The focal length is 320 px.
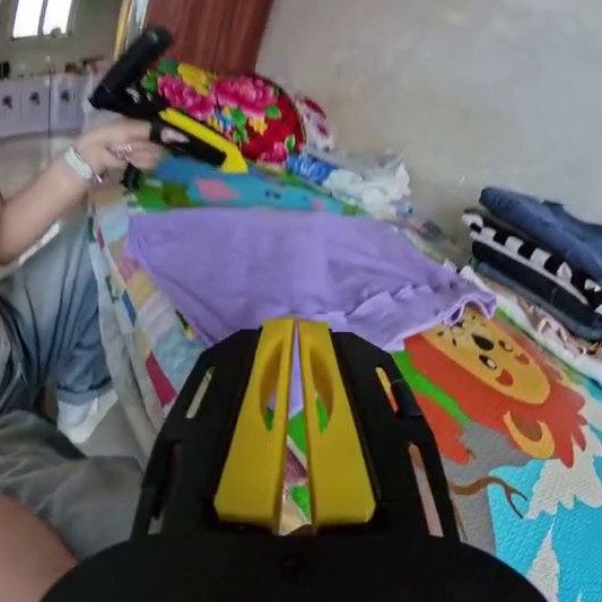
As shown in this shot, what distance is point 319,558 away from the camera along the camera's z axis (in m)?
0.04

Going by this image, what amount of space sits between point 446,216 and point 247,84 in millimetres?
1237

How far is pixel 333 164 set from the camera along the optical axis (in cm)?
129.2

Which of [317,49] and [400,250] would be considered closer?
[400,250]

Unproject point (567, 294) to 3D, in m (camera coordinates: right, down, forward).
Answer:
(0.673, -0.031, 0.643)

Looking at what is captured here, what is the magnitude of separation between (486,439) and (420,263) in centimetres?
53.0

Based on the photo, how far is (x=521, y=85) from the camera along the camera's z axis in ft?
3.12

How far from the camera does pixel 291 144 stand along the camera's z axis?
1.52 meters

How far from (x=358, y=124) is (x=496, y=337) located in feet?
4.70

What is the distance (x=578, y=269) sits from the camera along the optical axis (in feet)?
2.00

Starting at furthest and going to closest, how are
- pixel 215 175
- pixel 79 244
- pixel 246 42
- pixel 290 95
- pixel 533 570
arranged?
pixel 246 42 → pixel 290 95 → pixel 215 175 → pixel 79 244 → pixel 533 570

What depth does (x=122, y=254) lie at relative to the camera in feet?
2.09

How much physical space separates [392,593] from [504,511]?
370mm

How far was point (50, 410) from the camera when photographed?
82.4cm

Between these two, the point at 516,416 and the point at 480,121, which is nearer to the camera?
the point at 516,416

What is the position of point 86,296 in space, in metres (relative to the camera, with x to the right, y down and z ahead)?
(-0.618, -0.024, 0.798)

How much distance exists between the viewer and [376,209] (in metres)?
1.32

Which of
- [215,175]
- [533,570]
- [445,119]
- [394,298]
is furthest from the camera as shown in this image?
[445,119]

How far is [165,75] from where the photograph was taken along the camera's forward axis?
1.24 metres

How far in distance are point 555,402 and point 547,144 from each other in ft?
3.43

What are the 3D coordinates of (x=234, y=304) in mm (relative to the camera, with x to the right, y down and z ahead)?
(-99, 4, 466)

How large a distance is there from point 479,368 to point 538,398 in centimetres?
13.7

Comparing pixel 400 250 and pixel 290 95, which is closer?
pixel 400 250
